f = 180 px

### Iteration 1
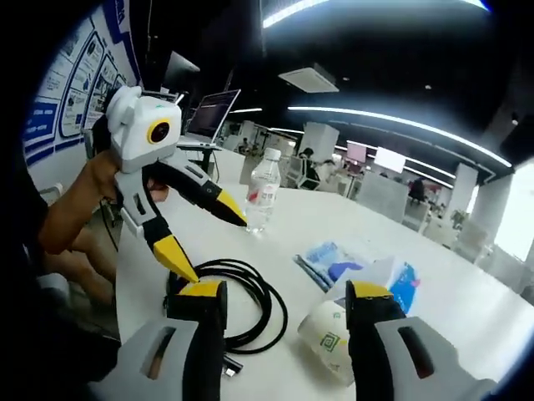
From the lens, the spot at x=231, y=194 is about 0.573 m away.
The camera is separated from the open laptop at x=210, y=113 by 0.666 m.
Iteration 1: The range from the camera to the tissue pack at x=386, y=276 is 0.191 m.

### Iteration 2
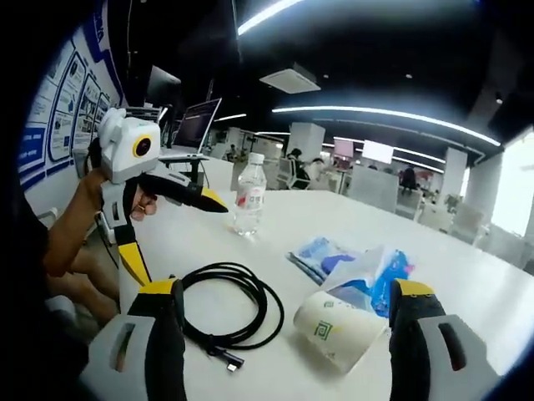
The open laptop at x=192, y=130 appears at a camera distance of 0.661 m.

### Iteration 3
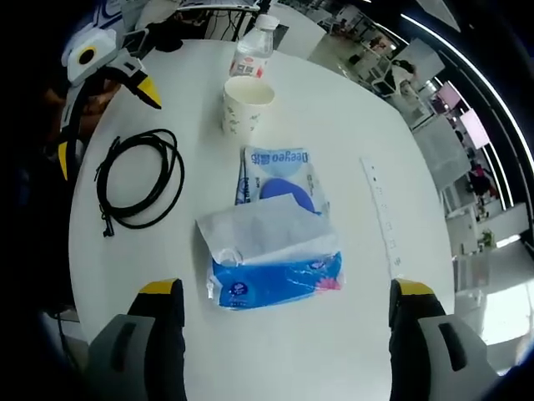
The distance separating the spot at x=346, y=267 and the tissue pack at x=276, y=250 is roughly 0.171 m.
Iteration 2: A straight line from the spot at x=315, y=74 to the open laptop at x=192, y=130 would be 3.287 m long.
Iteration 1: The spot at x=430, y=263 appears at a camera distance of 0.436 m.
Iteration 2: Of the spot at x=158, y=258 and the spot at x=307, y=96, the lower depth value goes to the spot at x=158, y=258.
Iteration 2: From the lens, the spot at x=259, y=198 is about 0.356 m away.
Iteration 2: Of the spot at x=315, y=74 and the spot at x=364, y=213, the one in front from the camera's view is the spot at x=364, y=213.
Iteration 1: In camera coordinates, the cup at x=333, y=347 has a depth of 0.110 m.
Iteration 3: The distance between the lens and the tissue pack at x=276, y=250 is 0.151 m.
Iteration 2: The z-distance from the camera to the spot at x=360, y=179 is 1.524 m.
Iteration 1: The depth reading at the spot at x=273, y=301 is 0.205 m.
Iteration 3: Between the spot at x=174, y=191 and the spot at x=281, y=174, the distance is 0.152 m.
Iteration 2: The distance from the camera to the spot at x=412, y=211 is 2.202 m.
